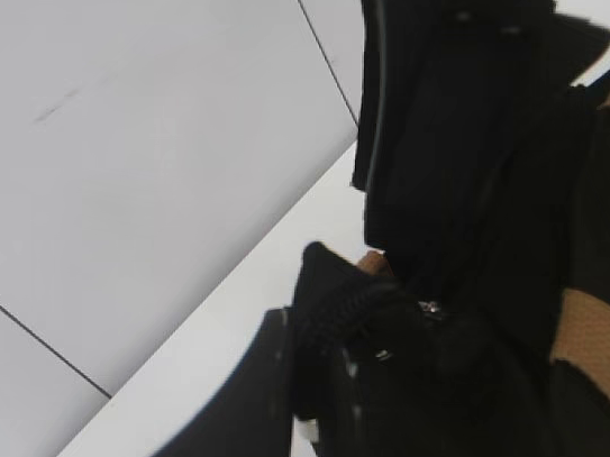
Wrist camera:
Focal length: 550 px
(1) i need the depth for the spot at pixel (243, 235)
Solution: ~59.0 centimetres
(2) Let me know the depth of the spot at pixel (145, 268).
Solution: ~54.7 centimetres
(3) What's the range from the camera to the spot at pixel (233, 202)?
Solution: ~59.1 centimetres
